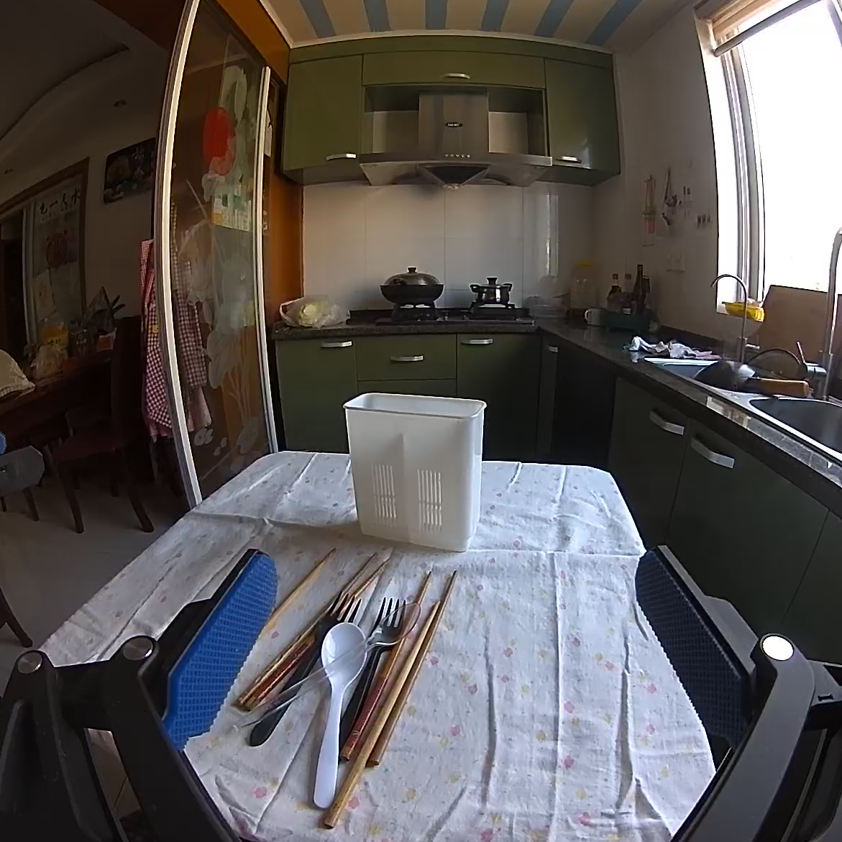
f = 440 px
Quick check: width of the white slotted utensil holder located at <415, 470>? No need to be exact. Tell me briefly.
It measures about 6 in.
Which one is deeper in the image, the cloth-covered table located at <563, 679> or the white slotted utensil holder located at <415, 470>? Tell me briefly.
I'd go with the white slotted utensil holder.
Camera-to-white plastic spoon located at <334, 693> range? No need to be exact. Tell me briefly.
I'd estimate 11 in.
